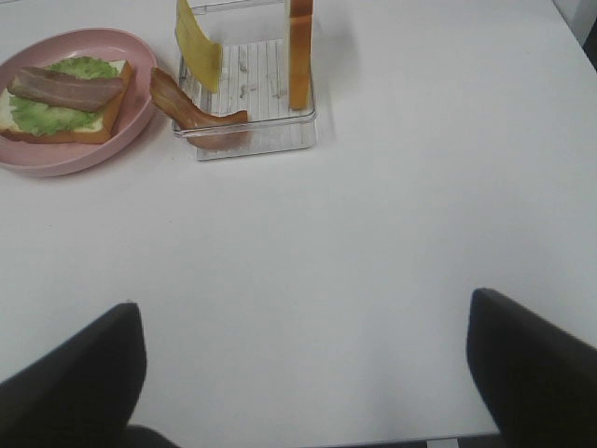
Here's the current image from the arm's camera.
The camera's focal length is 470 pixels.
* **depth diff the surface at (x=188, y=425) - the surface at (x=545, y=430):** 9.5 inches.
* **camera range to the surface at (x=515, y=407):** 4.0 inches.
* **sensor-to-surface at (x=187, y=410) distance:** 13.3 inches.
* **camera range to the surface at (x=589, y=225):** 14.8 inches.
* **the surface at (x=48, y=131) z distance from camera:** 18.2 inches.
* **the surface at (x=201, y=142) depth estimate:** 17.1 inches.
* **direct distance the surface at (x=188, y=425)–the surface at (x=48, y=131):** 12.3 inches.
